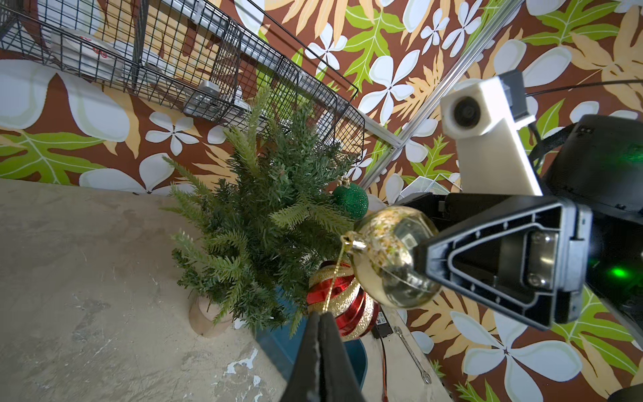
Query: distance point [476, 332] and point [182, 54]
[a] 27.5 cm
[b] 51.7 cm
[c] 97.4 cm
[d] 183.4 cm
Result: c
Query: How far does point [120, 240] lie from the point of view of this shot?
[a] 74.5 cm
[b] 42.3 cm
Result: b
Query: What is the depth value of point [107, 40]?
[a] 33.6 cm
[b] 102.3 cm
[c] 178.6 cm
[d] 58.6 cm
Result: a
Query: Does point [182, 54] or point [393, 264] sit farther from the camera?
[a] point [393, 264]
[b] point [182, 54]
Result: b
Query: Find the depth of point [139, 171].
[a] 97.1 cm
[b] 50.1 cm
[c] 188.2 cm
[d] 364.7 cm
Result: b
Query: Of the two, point [476, 332] and point [257, 251], which one is farther back?
[a] point [476, 332]
[b] point [257, 251]
Result: a
